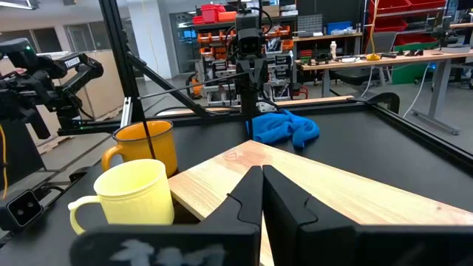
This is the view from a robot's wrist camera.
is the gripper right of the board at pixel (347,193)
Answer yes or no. No
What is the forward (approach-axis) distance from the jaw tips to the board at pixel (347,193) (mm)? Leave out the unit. 156
